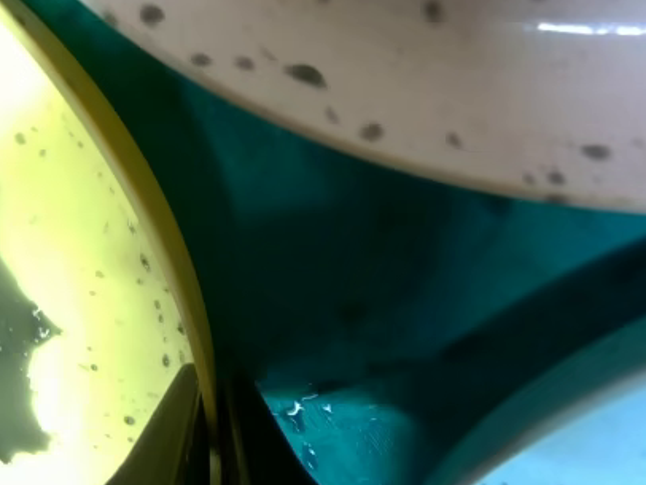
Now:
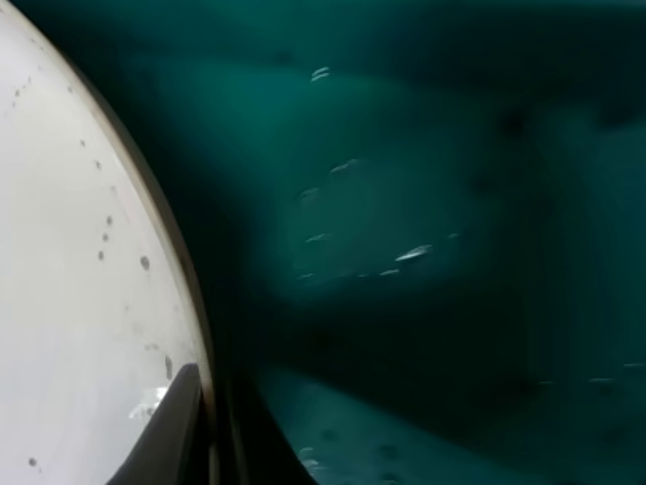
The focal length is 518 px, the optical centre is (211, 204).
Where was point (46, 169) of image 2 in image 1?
out of view
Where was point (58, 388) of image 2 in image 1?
out of view
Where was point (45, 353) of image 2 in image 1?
out of view
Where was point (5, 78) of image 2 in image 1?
out of view
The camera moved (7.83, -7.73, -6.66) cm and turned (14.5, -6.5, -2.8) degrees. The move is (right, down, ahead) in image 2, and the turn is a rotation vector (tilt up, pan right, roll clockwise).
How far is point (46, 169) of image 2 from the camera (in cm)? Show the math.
Match in image 1: out of view, so can't triangulate
Depth by eye ≈ 10.4 cm
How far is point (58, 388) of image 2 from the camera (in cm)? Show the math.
Match in image 1: out of view, so can't triangulate
Depth by eye ≈ 11.1 cm
